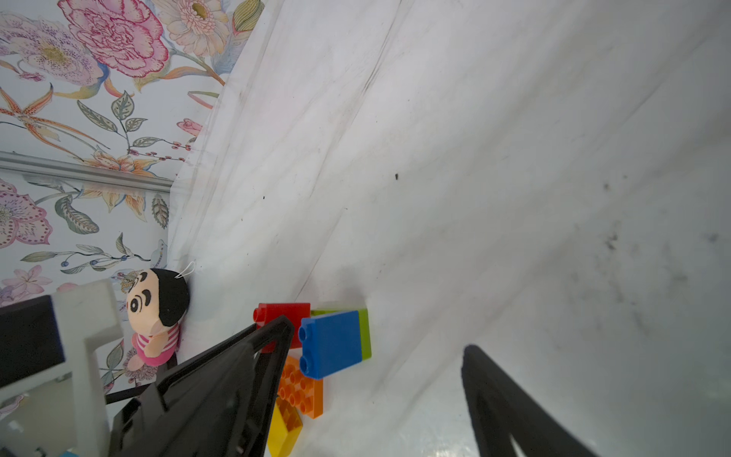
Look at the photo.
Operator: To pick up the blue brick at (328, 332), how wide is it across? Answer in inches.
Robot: 1.5 inches
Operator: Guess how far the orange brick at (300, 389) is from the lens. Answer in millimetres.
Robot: Its depth is about 218 millimetres.
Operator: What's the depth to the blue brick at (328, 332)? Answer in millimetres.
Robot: Depth: 154 millimetres.
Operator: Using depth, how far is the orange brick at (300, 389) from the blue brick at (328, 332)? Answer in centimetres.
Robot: roughly 10.1 centimetres
